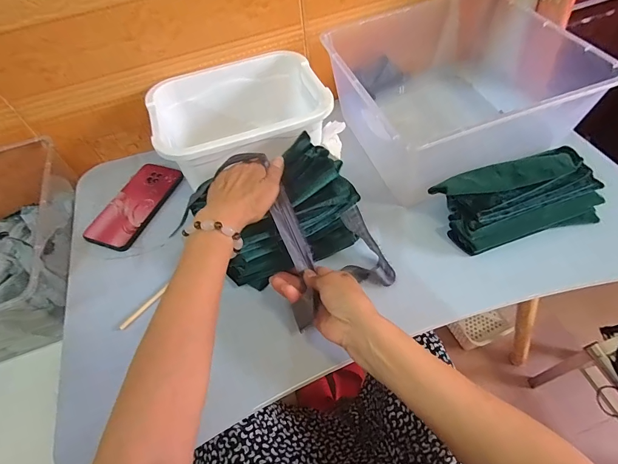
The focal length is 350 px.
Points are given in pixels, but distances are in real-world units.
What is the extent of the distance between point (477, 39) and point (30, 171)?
2.622 feet

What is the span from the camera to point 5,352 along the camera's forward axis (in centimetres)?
46.1

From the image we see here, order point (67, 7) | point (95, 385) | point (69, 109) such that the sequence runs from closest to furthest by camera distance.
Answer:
point (95, 385), point (67, 7), point (69, 109)

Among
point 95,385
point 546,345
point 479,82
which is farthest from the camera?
point 546,345

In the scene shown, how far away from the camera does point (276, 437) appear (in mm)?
585

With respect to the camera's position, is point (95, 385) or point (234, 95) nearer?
point (95, 385)

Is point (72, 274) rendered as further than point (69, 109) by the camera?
No

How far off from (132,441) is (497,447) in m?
0.284

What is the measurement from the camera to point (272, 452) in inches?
21.81

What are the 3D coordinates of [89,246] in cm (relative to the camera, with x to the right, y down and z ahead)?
(-31.7, 2.1, 50.0)

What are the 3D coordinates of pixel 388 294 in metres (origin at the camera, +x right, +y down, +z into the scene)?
(0.103, 0.082, 0.451)

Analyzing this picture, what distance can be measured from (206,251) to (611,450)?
1.093 meters

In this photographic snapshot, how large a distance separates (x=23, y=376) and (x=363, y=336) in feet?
1.575

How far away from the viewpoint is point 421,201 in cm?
50.2

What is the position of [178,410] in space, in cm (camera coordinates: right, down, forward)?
(-9.5, 12.9, 25.1)

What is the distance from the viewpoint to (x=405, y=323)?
436 mm

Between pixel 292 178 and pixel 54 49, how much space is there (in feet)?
1.201

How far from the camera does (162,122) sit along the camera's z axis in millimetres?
542

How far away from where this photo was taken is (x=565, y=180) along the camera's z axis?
0.449m

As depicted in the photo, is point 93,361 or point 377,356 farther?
point 93,361

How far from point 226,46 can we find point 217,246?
0.361 m

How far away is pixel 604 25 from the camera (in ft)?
3.112

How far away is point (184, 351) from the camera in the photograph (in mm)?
271
